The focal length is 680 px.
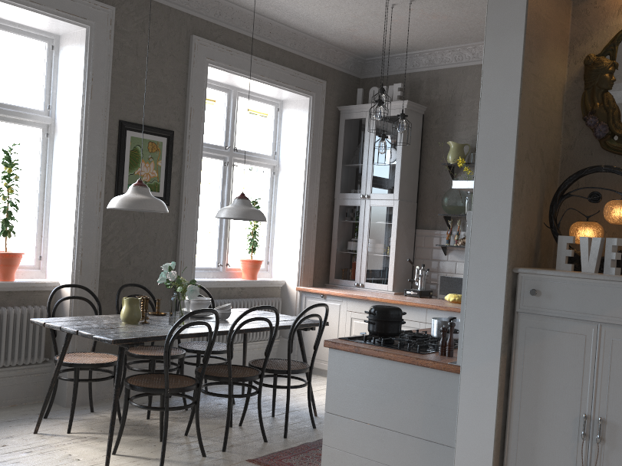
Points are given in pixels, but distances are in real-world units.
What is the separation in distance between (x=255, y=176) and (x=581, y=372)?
9683 millimetres

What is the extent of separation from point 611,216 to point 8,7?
13.2ft

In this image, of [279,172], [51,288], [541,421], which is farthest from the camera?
[279,172]

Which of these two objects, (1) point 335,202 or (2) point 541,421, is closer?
(2) point 541,421

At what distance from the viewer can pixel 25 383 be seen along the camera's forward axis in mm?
4937

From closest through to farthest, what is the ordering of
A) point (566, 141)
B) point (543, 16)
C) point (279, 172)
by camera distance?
1. point (543, 16)
2. point (566, 141)
3. point (279, 172)

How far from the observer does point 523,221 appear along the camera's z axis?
2.81 m

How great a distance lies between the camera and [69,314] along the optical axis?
496 cm

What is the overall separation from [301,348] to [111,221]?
175 centimetres

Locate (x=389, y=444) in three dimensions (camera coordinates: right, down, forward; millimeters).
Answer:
(360, 976, 3100)

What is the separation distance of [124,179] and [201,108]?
0.98 meters

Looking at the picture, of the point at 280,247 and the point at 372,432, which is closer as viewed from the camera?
the point at 372,432

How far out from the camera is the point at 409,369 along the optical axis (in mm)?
3050

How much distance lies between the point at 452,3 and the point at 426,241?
2.36 meters

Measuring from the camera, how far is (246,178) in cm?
1176

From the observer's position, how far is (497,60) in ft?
9.18

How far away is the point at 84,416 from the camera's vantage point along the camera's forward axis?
4722mm

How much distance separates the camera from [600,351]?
2516 mm

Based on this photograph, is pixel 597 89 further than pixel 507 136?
Yes

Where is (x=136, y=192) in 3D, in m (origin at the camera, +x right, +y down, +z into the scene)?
(-1.08, -0.25, 4.20)

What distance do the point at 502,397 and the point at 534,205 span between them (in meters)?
0.82

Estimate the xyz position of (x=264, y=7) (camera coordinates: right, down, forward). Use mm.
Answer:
(-394, -1933, 5877)

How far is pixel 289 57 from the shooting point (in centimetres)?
664
